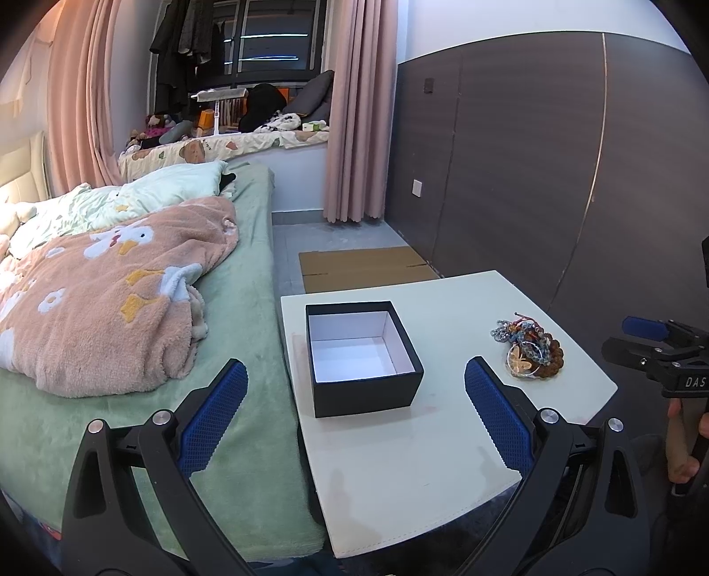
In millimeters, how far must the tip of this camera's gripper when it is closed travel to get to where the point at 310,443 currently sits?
162

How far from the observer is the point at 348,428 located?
249mm

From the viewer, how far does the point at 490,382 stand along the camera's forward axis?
85mm

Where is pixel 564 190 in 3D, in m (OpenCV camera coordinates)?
(0.648, -0.290, 0.624)

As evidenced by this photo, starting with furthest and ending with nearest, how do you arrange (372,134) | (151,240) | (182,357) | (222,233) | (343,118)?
(372,134), (343,118), (222,233), (151,240), (182,357)

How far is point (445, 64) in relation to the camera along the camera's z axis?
100.5 cm

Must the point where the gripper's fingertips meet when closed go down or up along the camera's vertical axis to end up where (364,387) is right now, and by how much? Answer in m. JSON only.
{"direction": "down", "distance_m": 0.060}

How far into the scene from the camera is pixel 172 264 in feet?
1.204

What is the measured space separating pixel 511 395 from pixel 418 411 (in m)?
0.220

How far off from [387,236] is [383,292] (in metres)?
1.392

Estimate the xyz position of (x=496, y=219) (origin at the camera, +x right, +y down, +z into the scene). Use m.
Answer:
(0.557, -0.256, 0.957)

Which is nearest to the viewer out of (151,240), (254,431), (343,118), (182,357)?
(254,431)

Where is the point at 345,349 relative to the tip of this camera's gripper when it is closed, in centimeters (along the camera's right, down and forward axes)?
(-1.2, 4.8, 21.0)

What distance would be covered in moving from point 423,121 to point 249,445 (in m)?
1.617

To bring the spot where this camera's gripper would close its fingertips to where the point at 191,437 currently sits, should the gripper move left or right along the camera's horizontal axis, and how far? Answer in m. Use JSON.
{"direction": "left", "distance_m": 0.047}

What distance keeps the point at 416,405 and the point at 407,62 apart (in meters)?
1.908

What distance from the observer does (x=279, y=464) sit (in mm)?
213

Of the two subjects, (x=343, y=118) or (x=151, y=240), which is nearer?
(x=151, y=240)

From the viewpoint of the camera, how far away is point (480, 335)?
0.379 metres

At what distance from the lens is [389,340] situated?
1.102 feet

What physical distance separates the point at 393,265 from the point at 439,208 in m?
0.397

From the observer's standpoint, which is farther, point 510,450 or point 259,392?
point 259,392

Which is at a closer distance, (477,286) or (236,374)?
(236,374)

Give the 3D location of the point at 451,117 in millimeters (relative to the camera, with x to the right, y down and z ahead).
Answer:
(469, -813, 1092)

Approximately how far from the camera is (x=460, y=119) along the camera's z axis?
1032 mm

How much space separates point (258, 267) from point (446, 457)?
463 millimetres

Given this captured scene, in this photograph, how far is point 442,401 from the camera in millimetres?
283
